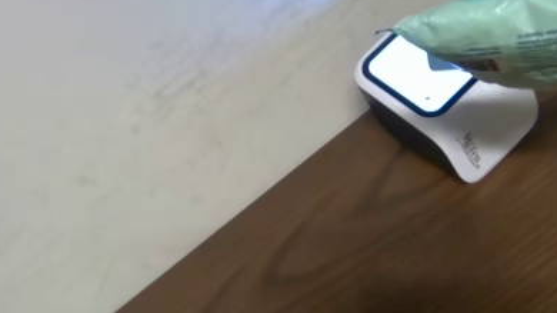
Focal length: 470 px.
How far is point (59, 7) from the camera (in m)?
0.331
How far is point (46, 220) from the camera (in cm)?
41.3
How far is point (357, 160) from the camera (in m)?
0.449
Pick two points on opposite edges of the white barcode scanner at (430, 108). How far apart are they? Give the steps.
Physical size ~ 13.9 cm
Edges: (356, 77), (516, 144)
Apparent size = sqrt((516 - 356)**2 + (144 - 77)**2) = 173 px
